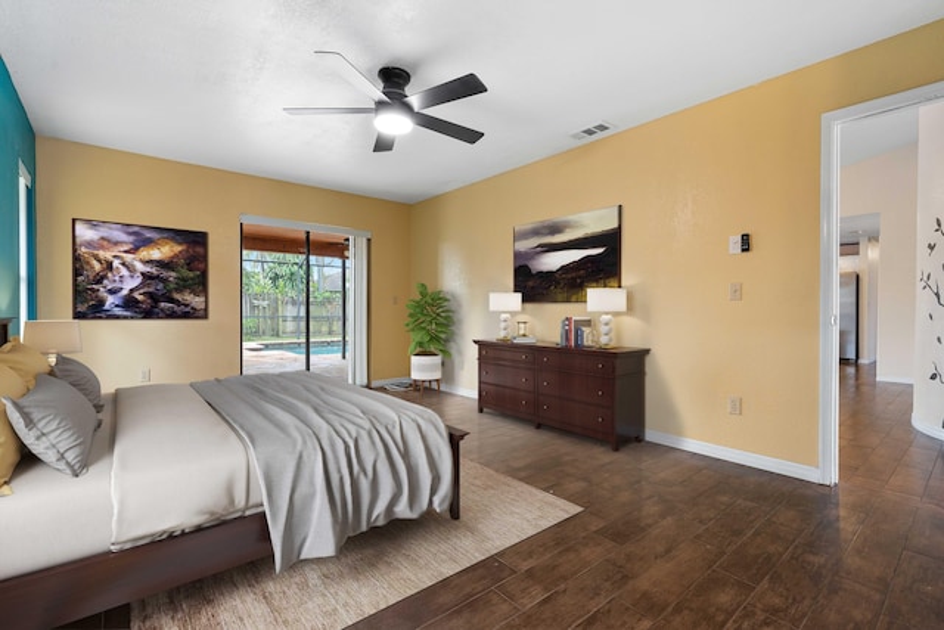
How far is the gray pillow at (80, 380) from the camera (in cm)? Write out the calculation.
Opposite edges: (53, 365), (103, 407)
Actual size ≈ 39.4 cm
Size in pixels = √((103 - 53)² + (407 - 365)²) = 65 px
Focal length ≈ 440 px
Distance = focal length · actual size / size in pixels = 440 · 39.4 / 65 = 266.7 cm
